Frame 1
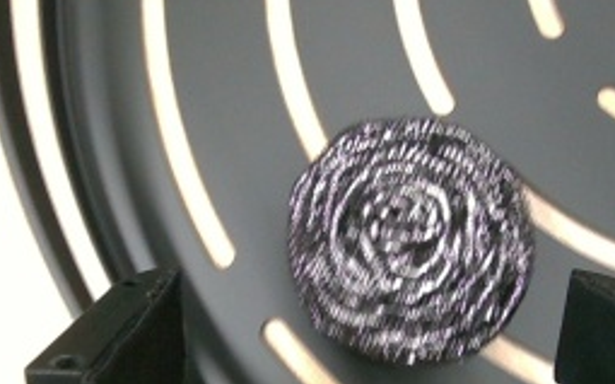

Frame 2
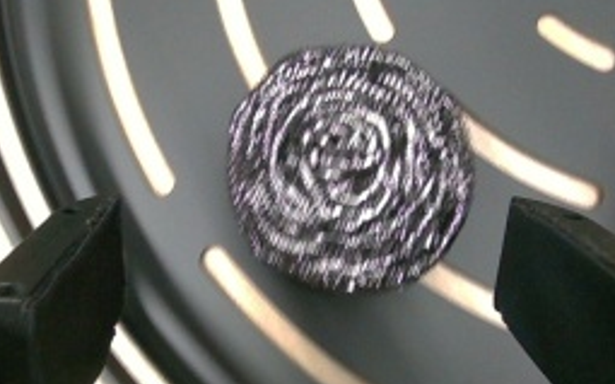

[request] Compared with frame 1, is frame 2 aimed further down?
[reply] yes
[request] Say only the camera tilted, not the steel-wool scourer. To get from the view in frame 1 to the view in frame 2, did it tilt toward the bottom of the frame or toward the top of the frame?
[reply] toward the bottom of the frame
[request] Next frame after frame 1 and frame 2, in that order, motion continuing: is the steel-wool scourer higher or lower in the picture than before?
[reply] higher
